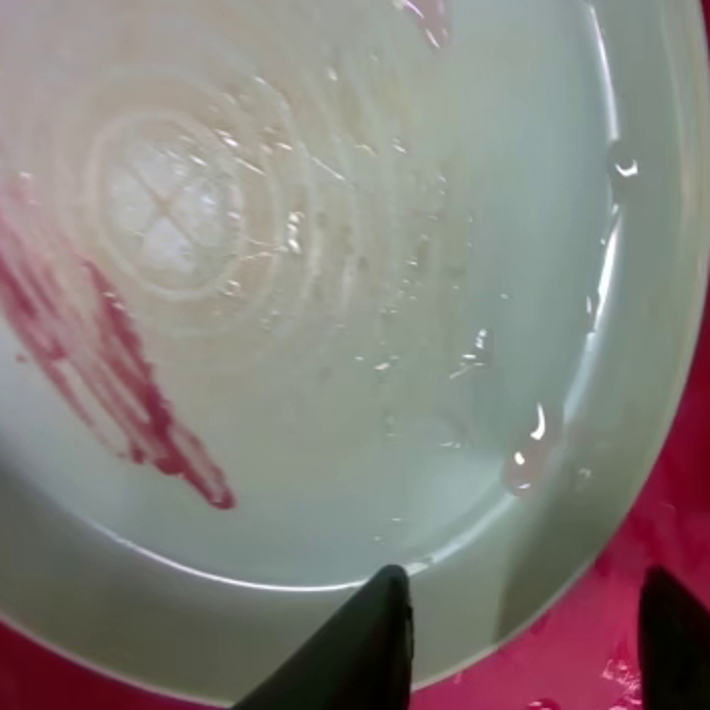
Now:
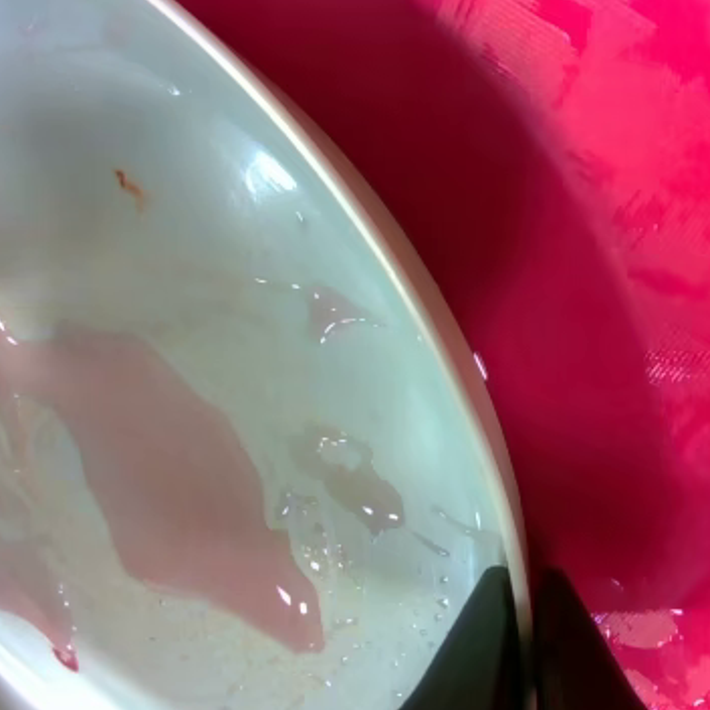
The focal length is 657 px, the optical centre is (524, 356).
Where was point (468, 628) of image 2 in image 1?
on the gripper
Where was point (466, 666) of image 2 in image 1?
on the gripper
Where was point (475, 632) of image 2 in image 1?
on the gripper
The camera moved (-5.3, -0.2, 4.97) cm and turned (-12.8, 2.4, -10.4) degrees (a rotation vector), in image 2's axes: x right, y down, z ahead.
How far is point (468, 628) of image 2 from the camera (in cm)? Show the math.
In image 1: it moves with the camera, so can't triangulate
Depth by eye ~ 7.2 cm
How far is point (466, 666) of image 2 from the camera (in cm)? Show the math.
In image 1: it moves with the camera, so can't triangulate
Depth by eye ~ 6.4 cm
